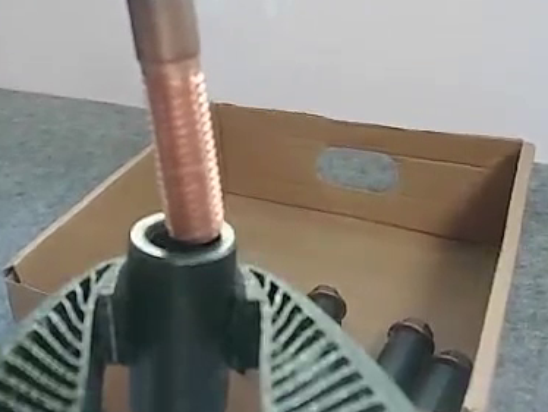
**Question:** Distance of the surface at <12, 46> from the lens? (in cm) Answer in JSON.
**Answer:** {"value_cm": 60.1}

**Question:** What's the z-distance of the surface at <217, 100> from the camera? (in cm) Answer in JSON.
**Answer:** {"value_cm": 53.3}

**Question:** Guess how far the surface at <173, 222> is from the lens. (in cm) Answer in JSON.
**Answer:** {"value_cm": 10.8}

